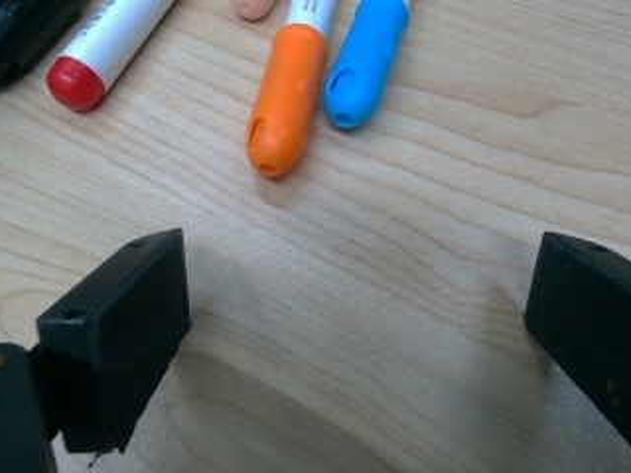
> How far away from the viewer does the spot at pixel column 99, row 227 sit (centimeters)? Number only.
11.5
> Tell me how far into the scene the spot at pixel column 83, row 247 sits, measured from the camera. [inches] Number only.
4.4
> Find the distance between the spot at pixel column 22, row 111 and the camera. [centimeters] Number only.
13.4
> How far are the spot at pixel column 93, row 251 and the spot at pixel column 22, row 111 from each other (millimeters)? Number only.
59
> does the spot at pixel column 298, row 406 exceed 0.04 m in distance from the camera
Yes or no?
yes
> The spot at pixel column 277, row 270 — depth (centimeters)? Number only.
10.9
